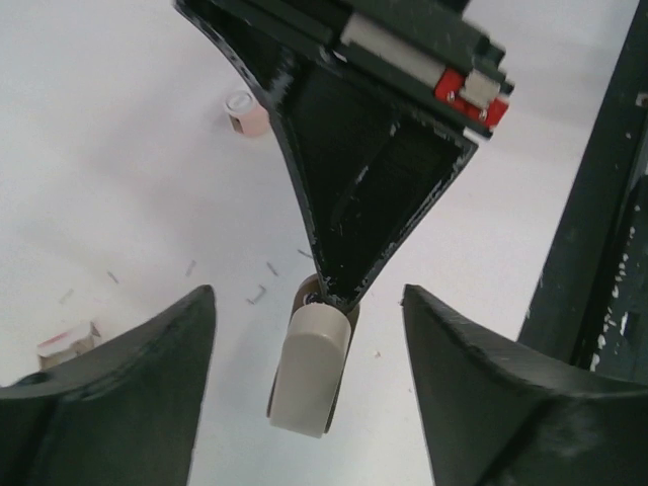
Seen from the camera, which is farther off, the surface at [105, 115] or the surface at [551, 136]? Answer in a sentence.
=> Checking the surface at [105, 115] against the surface at [551, 136], the farther from the camera turns out to be the surface at [105, 115].
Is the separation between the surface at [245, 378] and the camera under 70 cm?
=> Yes
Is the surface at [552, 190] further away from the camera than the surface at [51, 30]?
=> No
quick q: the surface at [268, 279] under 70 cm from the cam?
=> Yes
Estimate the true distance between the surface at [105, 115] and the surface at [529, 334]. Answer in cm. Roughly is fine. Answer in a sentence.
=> The distance separating the surface at [105, 115] and the surface at [529, 334] is roughly 39 cm.
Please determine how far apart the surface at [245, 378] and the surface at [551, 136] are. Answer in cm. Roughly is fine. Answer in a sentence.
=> The estimated distance from the surface at [551, 136] to the surface at [245, 378] is 28 cm.
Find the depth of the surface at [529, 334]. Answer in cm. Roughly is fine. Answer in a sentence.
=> The z-distance from the camera to the surface at [529, 334] is 26 cm.
